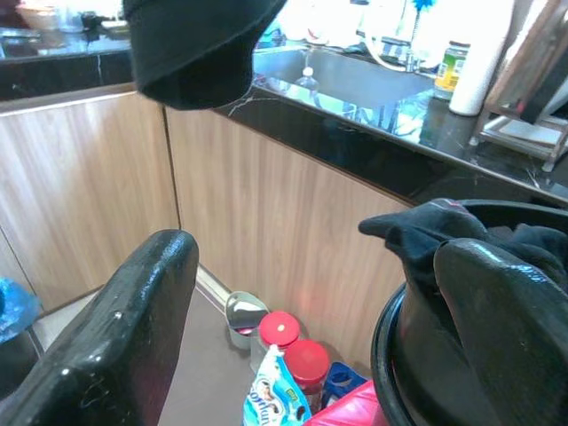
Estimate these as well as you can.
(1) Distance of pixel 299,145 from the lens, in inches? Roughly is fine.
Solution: 31 inches
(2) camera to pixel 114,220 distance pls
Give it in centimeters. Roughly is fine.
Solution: 109 centimeters
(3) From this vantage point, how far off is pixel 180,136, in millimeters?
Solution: 1090 millimeters
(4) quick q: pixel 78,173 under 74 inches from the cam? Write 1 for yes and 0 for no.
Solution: 1
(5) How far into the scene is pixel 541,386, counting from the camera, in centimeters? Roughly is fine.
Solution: 6 centimeters
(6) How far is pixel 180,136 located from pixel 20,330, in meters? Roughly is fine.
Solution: 0.66 meters
